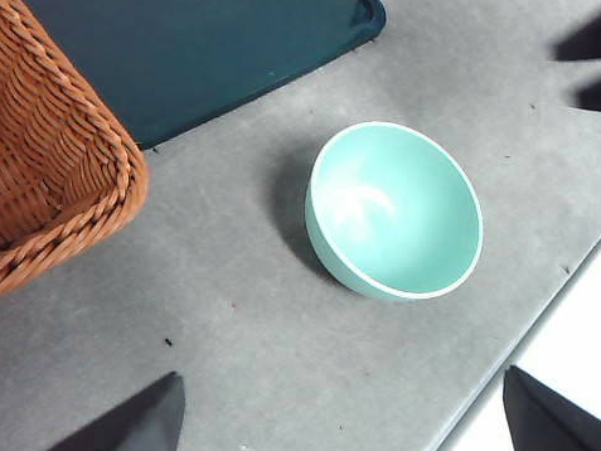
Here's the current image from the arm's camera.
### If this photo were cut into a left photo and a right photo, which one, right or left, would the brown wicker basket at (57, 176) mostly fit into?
Left.

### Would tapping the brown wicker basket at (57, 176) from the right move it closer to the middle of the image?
No.

